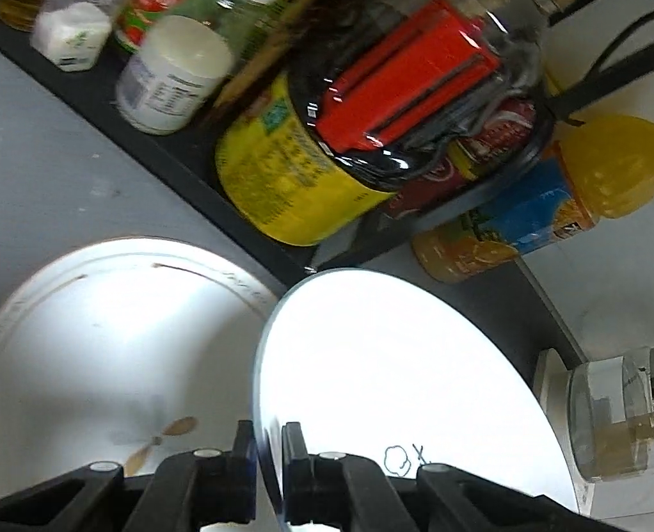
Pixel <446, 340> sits 0.243 m from the camera.
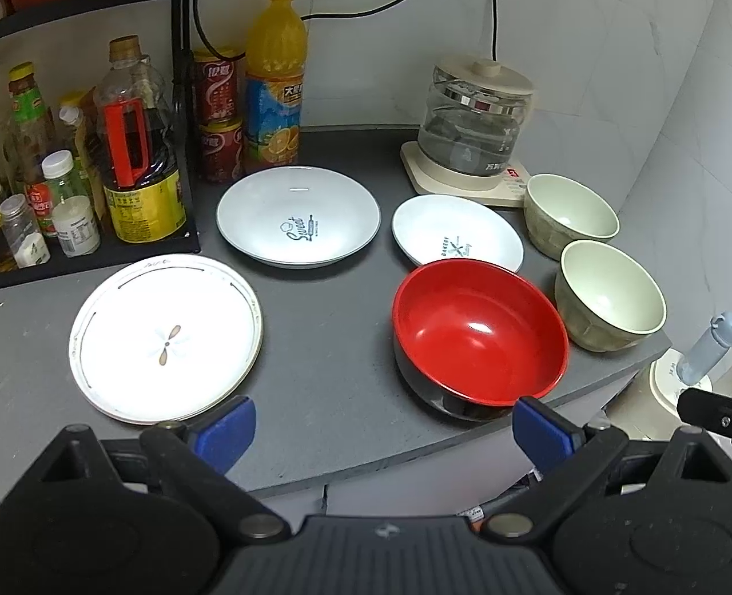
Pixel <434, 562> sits 0.050 m from the camera.
